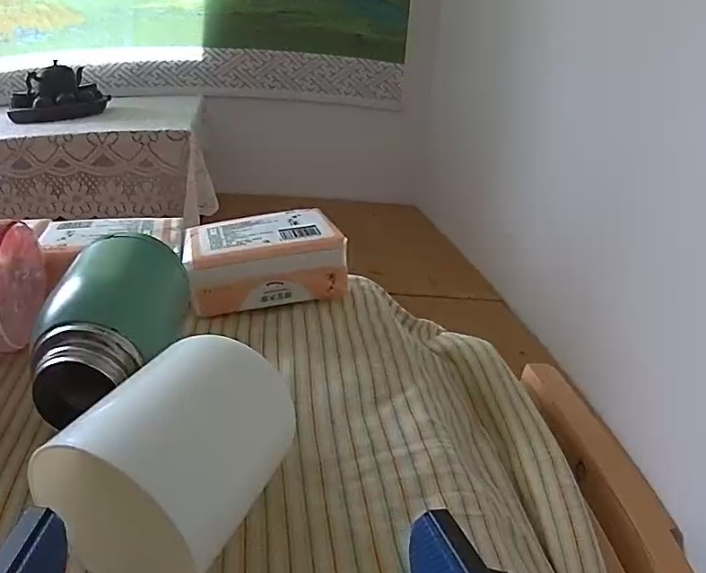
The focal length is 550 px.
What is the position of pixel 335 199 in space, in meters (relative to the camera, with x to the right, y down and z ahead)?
(-0.051, -0.290, 1.839)

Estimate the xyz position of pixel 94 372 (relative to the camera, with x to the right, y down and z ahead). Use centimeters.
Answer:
(-11.2, 3.6, 22.0)

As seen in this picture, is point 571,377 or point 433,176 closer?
point 571,377

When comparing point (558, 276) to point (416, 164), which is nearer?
point (558, 276)

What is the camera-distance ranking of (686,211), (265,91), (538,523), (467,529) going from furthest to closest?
(265,91) → (686,211) → (538,523) → (467,529)

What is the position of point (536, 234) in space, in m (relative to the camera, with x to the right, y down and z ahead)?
(0.405, -0.121, 1.173)

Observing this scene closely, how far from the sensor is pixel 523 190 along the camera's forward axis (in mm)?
1223

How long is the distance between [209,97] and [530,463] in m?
1.565

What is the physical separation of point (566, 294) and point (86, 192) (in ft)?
3.140

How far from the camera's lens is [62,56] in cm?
143.9

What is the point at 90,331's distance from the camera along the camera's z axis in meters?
0.229

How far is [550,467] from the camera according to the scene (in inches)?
11.89

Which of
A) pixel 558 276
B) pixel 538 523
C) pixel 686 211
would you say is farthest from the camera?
pixel 558 276

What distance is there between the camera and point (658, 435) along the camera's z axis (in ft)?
2.505

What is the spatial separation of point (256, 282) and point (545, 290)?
886mm

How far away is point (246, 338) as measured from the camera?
363 mm

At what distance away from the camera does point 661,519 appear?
11.80 inches

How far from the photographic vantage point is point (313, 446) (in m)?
0.275

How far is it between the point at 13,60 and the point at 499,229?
1.498 m

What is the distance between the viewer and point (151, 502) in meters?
0.150

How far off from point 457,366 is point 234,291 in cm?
17.0

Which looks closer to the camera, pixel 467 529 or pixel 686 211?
pixel 467 529

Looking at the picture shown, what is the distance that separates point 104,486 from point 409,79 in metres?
1.747
